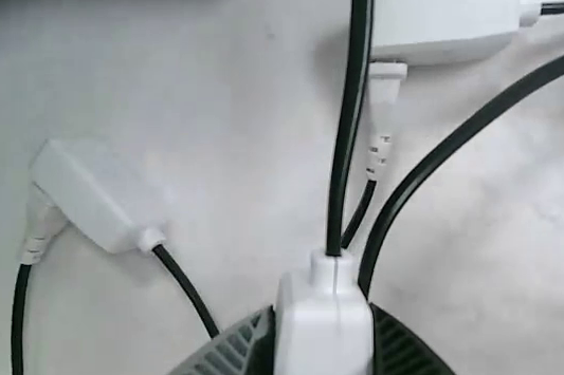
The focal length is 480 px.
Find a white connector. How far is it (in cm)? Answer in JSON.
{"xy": [386, 75], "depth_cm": 15.3}
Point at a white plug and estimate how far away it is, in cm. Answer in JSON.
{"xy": [80, 179], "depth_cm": 17.4}
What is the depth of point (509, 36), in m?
0.141
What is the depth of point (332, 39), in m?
0.156
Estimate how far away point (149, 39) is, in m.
0.166
